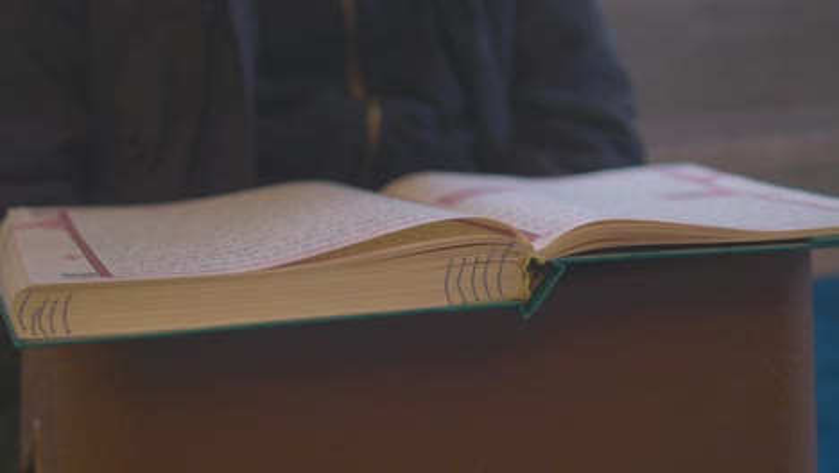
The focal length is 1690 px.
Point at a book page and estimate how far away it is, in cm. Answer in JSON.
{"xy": [207, 233], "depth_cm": 60.0}
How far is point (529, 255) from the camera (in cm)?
54.2
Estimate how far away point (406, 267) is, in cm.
53.9
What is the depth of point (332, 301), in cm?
53.3
